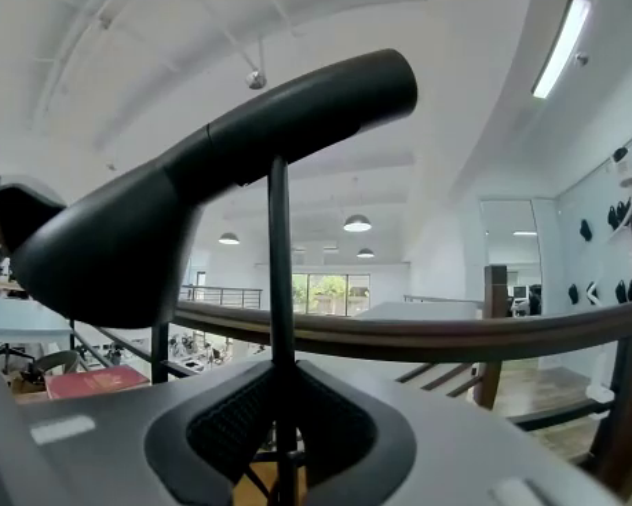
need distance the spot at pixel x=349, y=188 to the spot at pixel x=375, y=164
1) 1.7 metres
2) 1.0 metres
2
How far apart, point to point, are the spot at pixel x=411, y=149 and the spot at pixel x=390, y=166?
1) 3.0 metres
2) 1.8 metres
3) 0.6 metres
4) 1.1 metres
3
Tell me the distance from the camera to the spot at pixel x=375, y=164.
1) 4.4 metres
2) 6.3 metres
1
